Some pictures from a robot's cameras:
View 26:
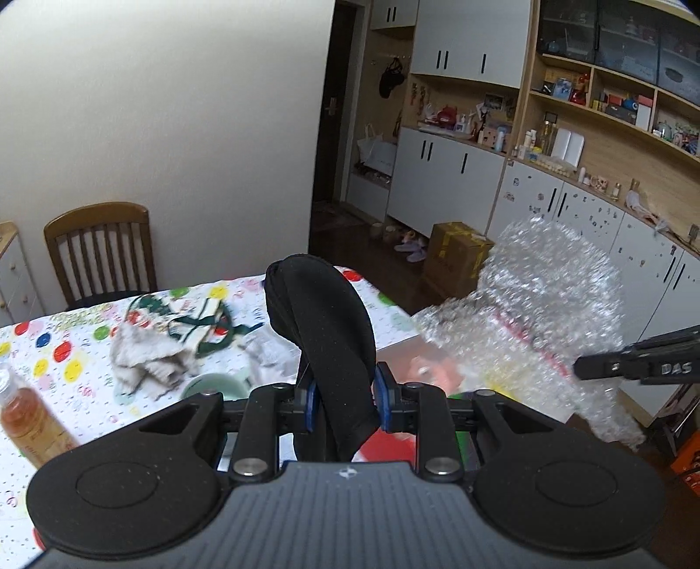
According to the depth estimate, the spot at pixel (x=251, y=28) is 0.88 m from the camera.
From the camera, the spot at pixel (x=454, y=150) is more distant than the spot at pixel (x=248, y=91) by 1.06 m.
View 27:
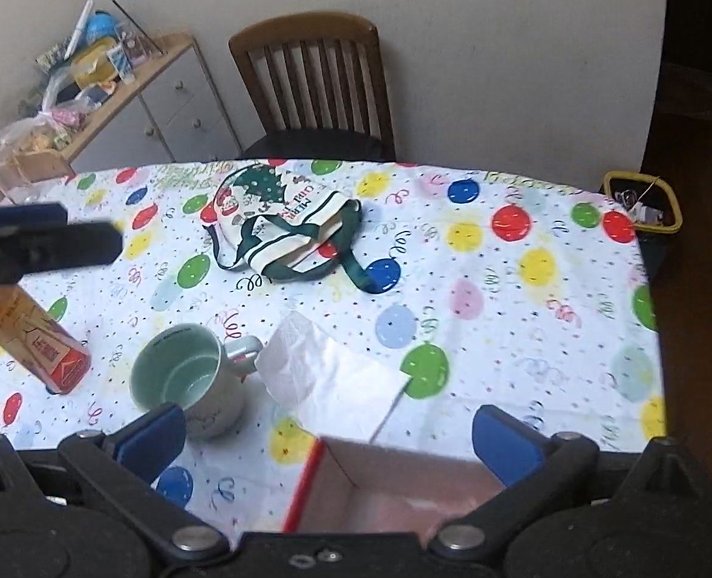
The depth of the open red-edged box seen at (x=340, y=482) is 0.29 m.
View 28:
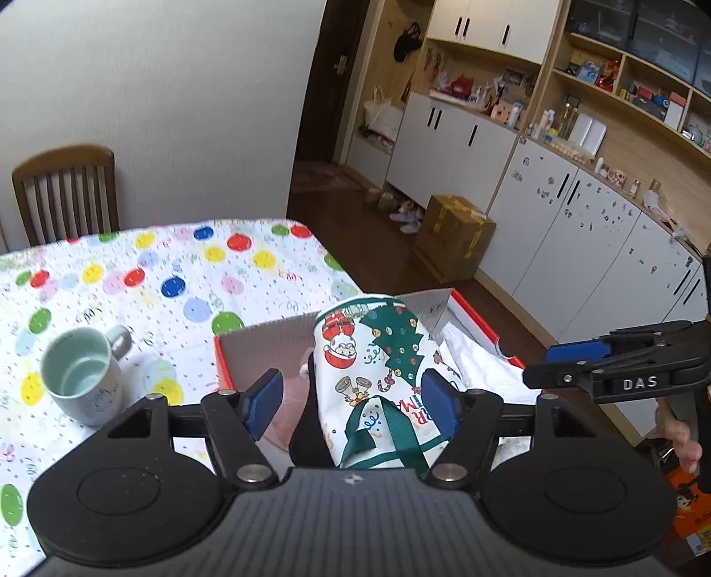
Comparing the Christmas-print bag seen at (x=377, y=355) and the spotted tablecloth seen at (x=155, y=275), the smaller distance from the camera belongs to the Christmas-print bag.
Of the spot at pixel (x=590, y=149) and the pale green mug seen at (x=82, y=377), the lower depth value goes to the pale green mug seen at (x=82, y=377).
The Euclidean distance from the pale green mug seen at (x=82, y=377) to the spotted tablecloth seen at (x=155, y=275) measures 0.21 m.
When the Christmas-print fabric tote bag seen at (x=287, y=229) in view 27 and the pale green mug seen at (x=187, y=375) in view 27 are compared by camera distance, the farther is the Christmas-print fabric tote bag.
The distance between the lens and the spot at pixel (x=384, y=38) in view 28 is 2.33 m.
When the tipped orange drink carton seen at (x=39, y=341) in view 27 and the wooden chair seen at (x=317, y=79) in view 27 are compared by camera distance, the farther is the wooden chair.
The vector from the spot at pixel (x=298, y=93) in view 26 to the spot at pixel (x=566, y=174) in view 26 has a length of 1.61 m.
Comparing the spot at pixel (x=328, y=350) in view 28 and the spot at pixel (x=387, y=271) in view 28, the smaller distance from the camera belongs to the spot at pixel (x=328, y=350) in view 28.
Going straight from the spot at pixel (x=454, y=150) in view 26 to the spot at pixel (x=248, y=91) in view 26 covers 1.57 m.
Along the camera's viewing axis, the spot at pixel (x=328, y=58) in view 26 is 2.54 m out.
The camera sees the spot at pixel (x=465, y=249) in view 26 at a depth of 1.89 m.
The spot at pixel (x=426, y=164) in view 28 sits 2.25 m from the camera.
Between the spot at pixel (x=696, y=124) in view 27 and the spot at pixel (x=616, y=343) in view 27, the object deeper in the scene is the spot at pixel (x=696, y=124) in view 27.
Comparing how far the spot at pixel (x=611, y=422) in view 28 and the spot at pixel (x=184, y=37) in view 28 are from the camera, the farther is the spot at pixel (x=611, y=422) in view 28.
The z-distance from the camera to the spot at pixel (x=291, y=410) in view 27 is 0.37 m.
